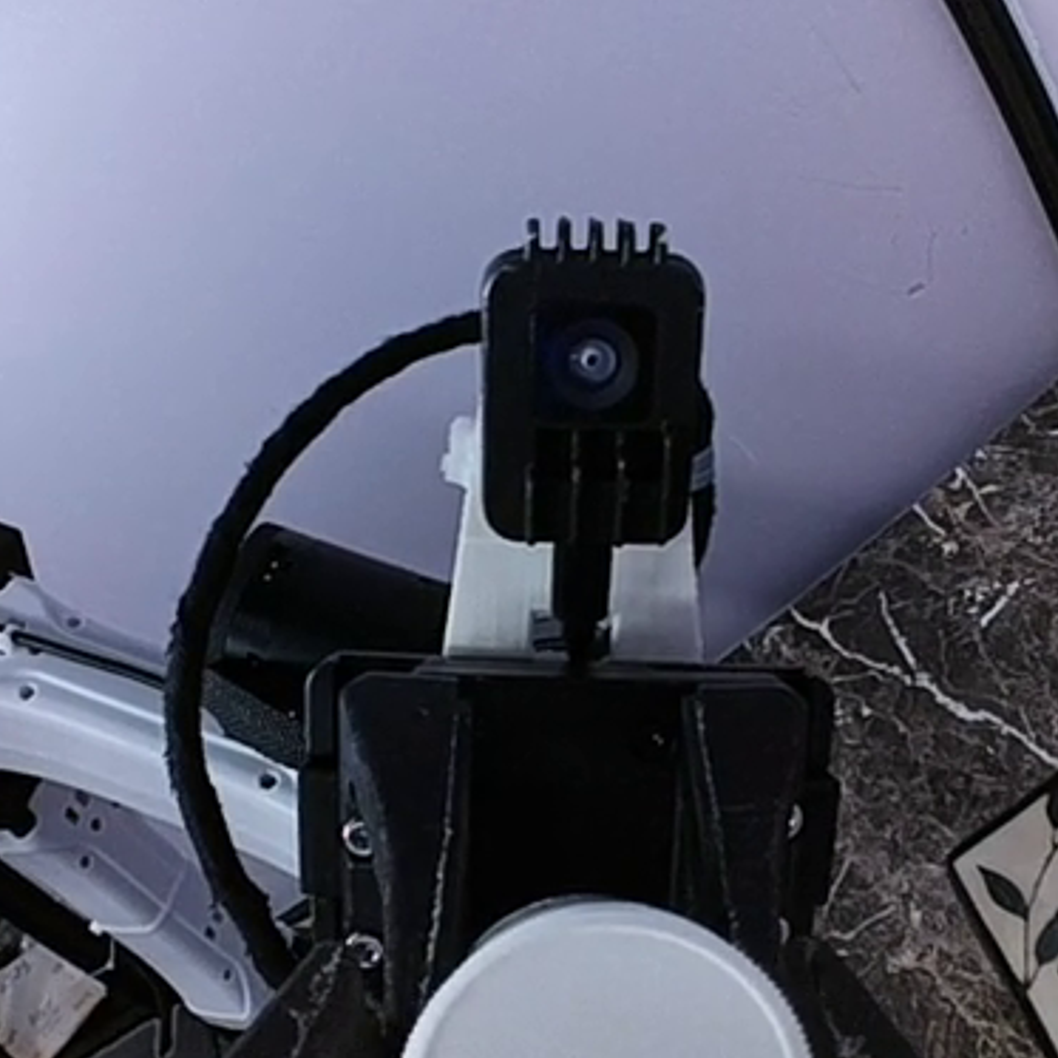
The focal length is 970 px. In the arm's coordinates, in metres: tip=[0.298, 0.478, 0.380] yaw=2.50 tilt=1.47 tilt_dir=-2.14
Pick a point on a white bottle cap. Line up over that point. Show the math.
White bottle cap: at (602, 1039)
Going straight down, the gripper lands: below the image
Gap right in the image ≈ 0.020 m
Gap up in the image ≈ -0.021 m (as if seen from straight overhead; perspective puts the point's pixel above the landing spot)
Image right, in the arm's axes = (cos(yaw), sin(yaw)) = (cos(2.50), sin(2.50)) = (-0.801, 0.598)
Image up, in the arm's axes = (-sin(yaw), cos(yaw)) = (-0.598, -0.801)
Move = gap right × image right + gap up × image up = 0.020 × (-0.801, 0.598) + (-0.021) × (-0.598, -0.801) = (-0.003, 0.029) m
Target = tip + move = (0.298, 0.478) + (-0.003, 0.029) = (0.295, 0.507) m
Length of the move = √((-0.003)² + 0.029²) = 0.029 m
Lined up to begin with (within 0.02 m)? 0.029 ≥ 0.02, so no
